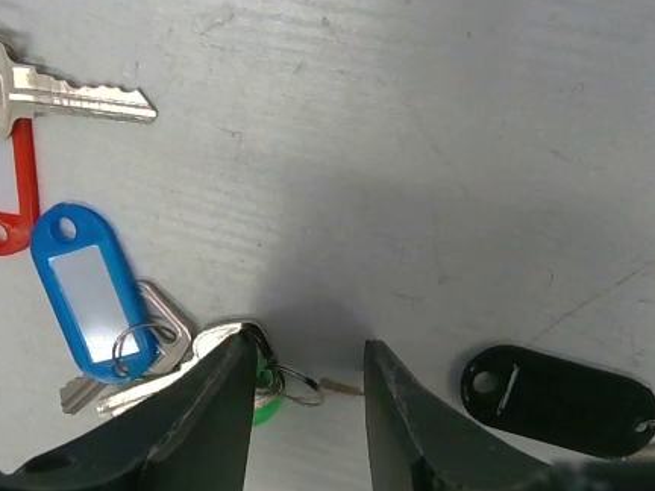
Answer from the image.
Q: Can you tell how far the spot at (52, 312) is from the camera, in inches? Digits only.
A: 6.5
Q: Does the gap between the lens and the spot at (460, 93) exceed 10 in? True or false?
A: False.
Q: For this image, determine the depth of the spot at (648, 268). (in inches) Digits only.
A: 5.3
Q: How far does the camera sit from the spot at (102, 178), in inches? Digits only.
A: 5.8
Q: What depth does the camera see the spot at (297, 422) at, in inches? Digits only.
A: 6.4
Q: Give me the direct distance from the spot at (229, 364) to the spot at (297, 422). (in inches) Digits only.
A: 2.0
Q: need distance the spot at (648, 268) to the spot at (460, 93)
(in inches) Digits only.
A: 2.3
